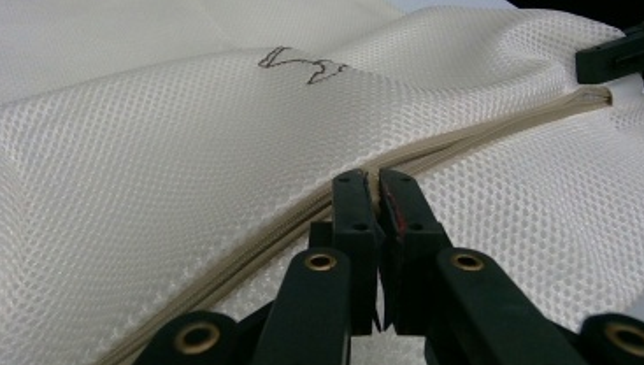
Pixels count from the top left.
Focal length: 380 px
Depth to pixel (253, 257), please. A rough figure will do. 14 centimeters.
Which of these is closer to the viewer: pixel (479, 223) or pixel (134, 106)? Pixel (479, 223).
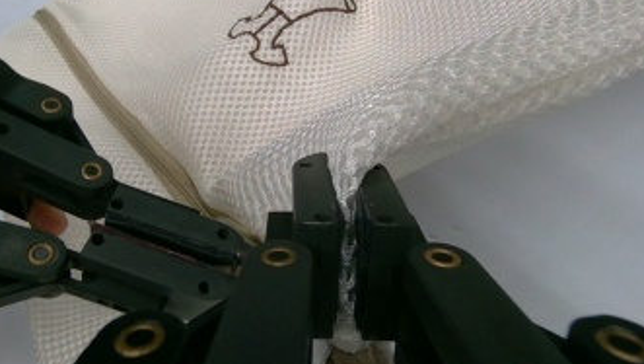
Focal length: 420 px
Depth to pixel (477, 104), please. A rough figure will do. 11 centimeters.
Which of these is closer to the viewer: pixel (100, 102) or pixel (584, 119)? Pixel (584, 119).
